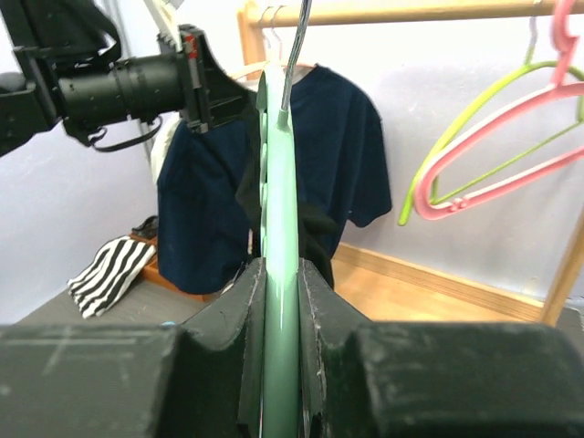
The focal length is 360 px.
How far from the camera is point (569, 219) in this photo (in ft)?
2.226

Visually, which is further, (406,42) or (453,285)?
(453,285)

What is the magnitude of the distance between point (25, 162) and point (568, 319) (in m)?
1.217

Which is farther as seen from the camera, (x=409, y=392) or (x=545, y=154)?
(x=545, y=154)

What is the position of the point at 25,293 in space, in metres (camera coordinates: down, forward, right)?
(0.170, 0.857, -0.634)

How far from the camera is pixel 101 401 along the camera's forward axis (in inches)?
1.17

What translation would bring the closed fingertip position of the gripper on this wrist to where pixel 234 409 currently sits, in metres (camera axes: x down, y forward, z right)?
(0.016, -0.085, -0.007)

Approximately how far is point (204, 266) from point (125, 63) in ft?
1.190

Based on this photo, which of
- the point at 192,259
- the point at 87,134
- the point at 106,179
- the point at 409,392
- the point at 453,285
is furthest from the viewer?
the point at 106,179

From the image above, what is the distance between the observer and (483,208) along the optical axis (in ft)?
2.449

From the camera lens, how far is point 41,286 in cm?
89.0

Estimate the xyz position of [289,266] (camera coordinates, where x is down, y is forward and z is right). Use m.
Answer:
(0.015, 0.124, 0.001)

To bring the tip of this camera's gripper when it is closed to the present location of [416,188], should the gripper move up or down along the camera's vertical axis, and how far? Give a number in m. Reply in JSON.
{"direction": "up", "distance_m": 0.053}

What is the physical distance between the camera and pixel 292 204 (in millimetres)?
138

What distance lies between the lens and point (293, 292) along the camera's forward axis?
12.0cm

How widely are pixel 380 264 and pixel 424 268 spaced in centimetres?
10.1

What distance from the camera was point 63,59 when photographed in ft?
1.008

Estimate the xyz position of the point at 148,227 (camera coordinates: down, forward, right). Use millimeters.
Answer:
(13, 1004, -390)

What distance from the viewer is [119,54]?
13.23 inches

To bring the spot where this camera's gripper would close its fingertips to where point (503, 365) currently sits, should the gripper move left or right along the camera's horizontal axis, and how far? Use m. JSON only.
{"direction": "right", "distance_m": 0.021}

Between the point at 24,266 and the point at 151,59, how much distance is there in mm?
752

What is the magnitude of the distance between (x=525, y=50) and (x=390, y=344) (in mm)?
740

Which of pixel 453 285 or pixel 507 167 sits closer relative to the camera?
pixel 507 167

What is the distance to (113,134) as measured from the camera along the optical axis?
0.997 m

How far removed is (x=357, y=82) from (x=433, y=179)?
458mm

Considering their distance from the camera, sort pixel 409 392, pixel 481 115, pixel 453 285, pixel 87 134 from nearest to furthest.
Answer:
pixel 409 392 < pixel 87 134 < pixel 481 115 < pixel 453 285

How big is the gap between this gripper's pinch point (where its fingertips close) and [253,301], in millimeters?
53
